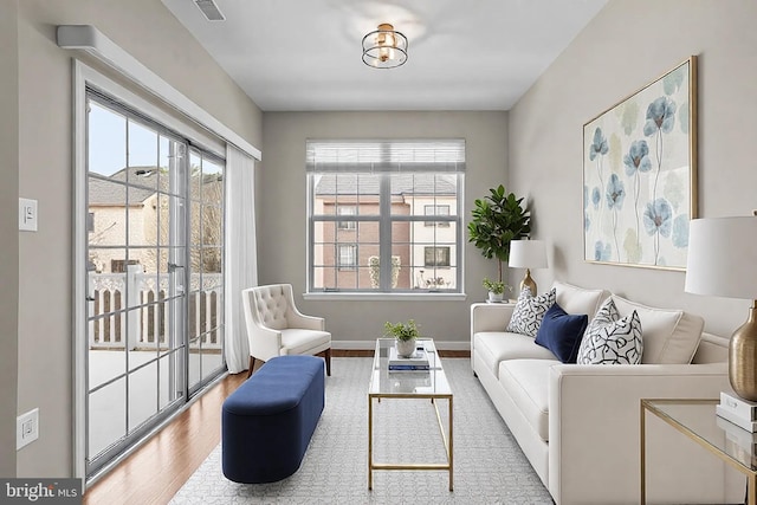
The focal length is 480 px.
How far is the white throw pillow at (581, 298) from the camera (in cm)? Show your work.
Edges: (553, 284), (610, 294)
Actual size ≈ 39.9 cm
Size in pixels = √((610 − 553)² + (294 − 284)²) = 58 px
Distance from the camera = focal length × actual size ÷ size in pixels = 480 × 39.9 ÷ 58 = 330.2 cm
